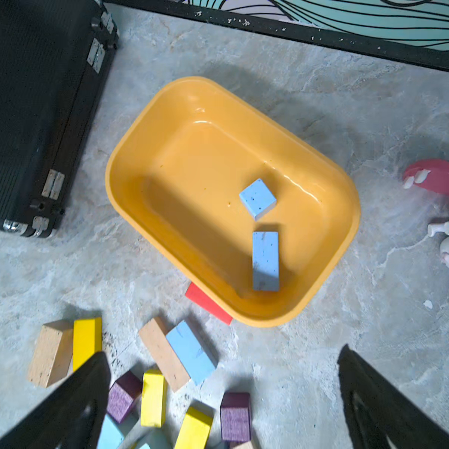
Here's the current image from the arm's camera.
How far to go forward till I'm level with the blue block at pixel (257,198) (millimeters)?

194 mm

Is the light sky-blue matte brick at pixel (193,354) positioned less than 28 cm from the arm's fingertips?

Yep

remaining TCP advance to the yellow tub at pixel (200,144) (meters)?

0.27 m

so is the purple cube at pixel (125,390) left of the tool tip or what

Yep

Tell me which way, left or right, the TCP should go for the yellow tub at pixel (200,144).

Left

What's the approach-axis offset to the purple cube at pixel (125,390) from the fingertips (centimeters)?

10 cm

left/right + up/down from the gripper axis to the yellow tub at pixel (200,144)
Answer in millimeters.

25 mm left; 26 mm up

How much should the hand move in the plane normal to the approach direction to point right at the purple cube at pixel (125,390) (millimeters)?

101 mm left; 185 mm down

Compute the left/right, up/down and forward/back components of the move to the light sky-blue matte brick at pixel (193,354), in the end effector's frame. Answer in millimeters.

29 mm left; 159 mm down; 126 mm forward

